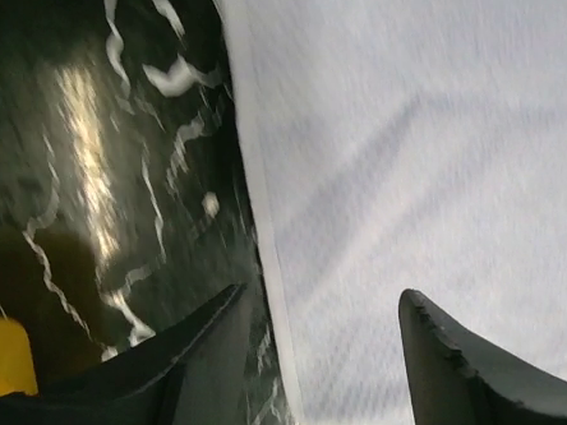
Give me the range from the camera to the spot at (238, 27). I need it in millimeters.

174 mm

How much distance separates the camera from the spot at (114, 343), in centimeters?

21.3 cm

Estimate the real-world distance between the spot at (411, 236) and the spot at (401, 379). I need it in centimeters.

7.1 cm

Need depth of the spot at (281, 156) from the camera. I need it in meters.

0.189 m

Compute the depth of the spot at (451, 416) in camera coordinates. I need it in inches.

3.3 in

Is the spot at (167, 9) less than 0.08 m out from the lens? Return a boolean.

false

